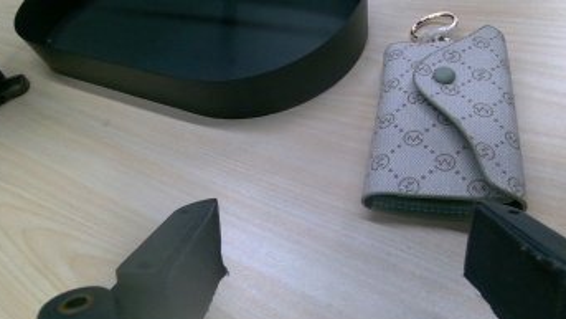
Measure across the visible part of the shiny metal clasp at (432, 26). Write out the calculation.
Actual span ≈ 2.7 cm
Endpoints: (410, 28), (457, 25)
Span in pixels = √((457 − 410)² + (28 − 25)²) = 47 px
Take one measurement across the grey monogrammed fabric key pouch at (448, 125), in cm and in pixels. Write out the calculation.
Actual span ≈ 6.2 cm
Endpoints: (373, 136), (515, 116)
Span in pixels = √((515 − 373)² + (136 − 116)²) = 143 px
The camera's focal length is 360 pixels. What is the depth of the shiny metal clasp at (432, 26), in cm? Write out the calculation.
Depth = focal length × actual span / span in pixels = 360 × 2.7 / 47 = 20.7 cm
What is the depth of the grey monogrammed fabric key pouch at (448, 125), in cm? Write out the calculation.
Depth = focal length × actual span / span in pixels = 360 × 6.2 / 143 = 15.6 cm
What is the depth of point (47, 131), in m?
0.243
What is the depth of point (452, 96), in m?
0.160
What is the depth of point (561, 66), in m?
0.196
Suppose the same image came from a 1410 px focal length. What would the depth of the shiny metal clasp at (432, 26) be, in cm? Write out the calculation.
Depth = focal length × actual span / span in pixels = 1410 × 2.7 / 47 = 81.0 cm
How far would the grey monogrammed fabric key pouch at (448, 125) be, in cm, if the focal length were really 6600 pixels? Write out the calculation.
Depth = focal length × actual span / span in pixels = 6600 × 6.2 / 143 = 286.2 cm
